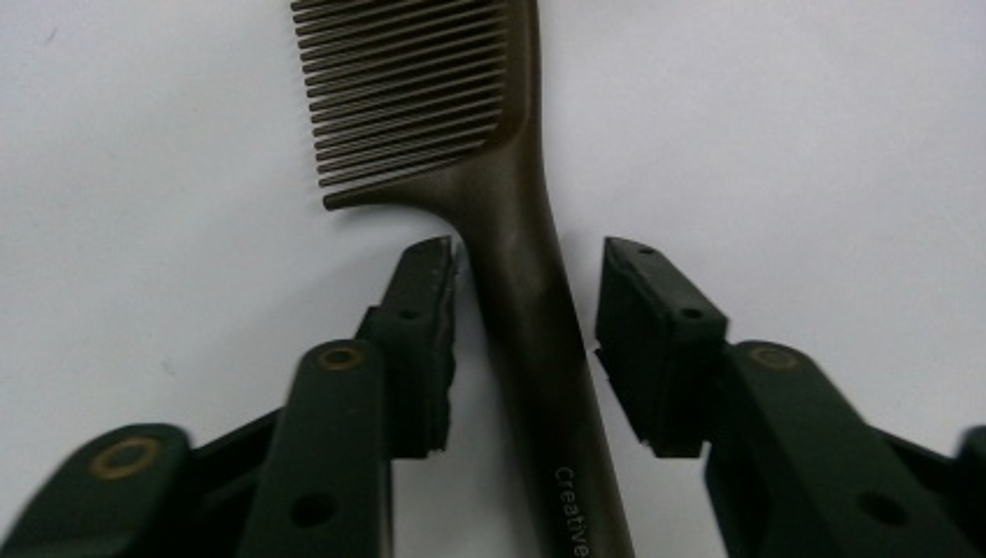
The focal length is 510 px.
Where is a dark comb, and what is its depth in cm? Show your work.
Location: (401, 59)
Endpoints: (308, 93), (501, 93)
Span in pixels = 501 - 308 = 193 px
Physical span ≈ 4.1 cm
Distance = focal length * physical span / span in pixels = 510 * 4.1 / 193 = 10.8 cm
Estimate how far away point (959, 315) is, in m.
0.119
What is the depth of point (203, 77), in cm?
10.6
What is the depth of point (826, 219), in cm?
11.6
